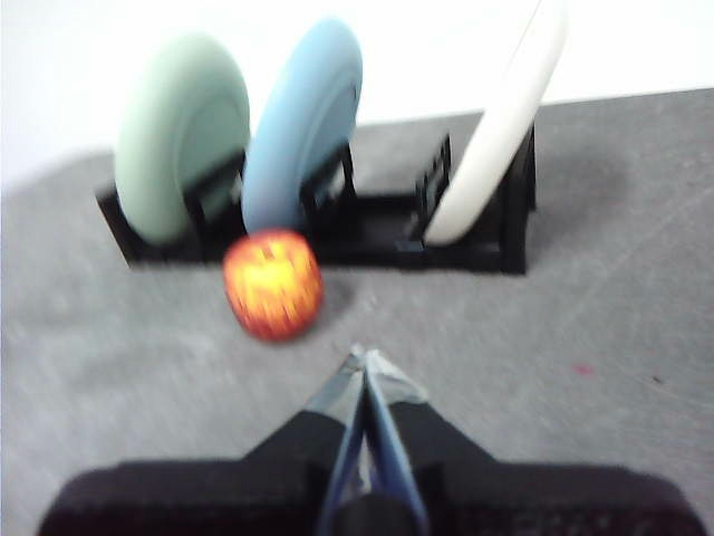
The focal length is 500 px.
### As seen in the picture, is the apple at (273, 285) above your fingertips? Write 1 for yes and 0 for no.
1

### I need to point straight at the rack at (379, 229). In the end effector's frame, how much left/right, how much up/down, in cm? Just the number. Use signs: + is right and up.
1.4, -6.8

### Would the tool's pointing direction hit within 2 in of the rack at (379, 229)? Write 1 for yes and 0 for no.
0

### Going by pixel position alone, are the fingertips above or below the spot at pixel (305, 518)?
above

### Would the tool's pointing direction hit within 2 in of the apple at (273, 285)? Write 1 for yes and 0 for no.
0

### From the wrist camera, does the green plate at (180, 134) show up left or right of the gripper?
left

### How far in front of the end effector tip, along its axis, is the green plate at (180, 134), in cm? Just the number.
31.8

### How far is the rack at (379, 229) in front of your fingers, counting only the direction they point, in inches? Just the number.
13.6

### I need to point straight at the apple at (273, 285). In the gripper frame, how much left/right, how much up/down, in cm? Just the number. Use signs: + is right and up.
-6.1, -6.1

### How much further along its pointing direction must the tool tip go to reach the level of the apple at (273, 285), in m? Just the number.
0.194

